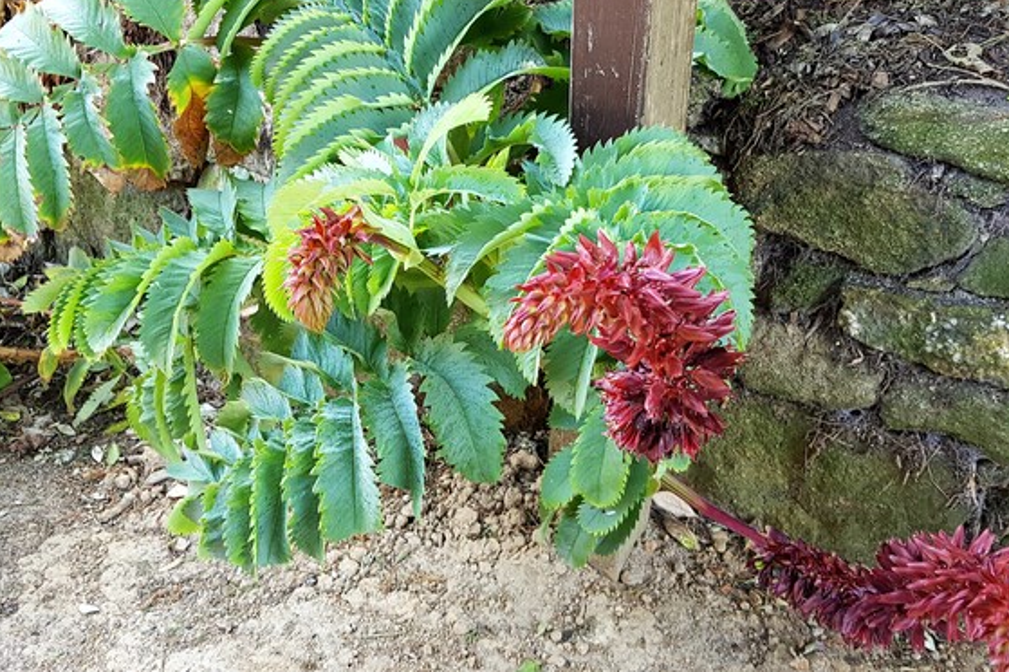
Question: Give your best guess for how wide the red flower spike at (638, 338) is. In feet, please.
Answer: 0.4 ft.

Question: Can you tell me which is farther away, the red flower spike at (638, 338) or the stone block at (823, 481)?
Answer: The stone block.

